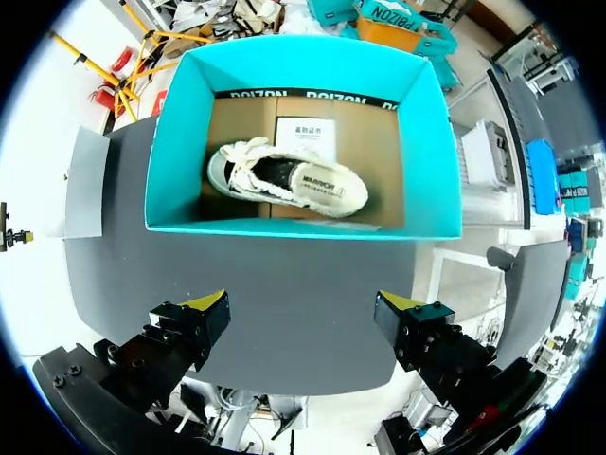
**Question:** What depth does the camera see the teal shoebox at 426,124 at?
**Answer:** 25.0 cm from the camera.

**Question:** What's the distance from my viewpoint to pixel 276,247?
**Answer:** 34.7 cm or so.

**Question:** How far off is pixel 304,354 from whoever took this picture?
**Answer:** I'd estimate 35.2 cm.

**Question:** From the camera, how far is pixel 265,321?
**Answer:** About 34.9 cm.

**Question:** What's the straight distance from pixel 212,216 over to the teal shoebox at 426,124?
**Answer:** Around 40.6 cm, point to point.

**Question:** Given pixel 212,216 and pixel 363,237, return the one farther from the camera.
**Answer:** Pixel 212,216 is deeper.

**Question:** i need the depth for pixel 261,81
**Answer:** 29.5 cm or so.

